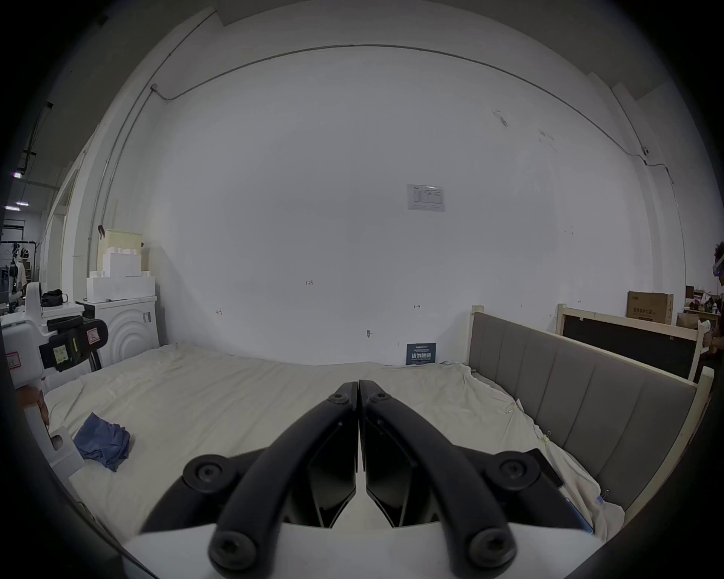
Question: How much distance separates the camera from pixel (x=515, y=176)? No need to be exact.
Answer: about 105 centimetres

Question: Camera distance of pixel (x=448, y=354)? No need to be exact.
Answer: about 114 centimetres

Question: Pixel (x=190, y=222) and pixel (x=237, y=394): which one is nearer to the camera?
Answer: pixel (x=237, y=394)

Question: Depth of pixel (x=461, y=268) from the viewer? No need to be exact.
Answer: about 111 centimetres

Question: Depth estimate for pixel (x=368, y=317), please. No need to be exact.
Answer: about 114 centimetres

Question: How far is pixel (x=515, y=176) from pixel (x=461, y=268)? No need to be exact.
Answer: about 79 centimetres

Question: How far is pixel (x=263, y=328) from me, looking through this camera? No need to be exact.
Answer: about 117 centimetres

